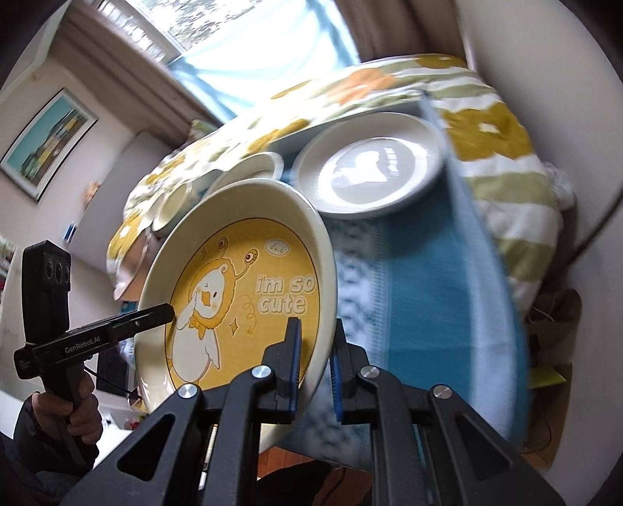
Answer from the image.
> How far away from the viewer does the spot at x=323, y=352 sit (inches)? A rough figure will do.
4 inches.
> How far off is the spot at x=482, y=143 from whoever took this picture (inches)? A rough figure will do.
14 inches.
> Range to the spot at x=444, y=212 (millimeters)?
191 millimeters.
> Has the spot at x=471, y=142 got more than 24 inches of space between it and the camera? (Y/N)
N.
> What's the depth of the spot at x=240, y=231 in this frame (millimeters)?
175 millimeters.
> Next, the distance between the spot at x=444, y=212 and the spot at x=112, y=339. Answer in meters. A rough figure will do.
0.29 meters.
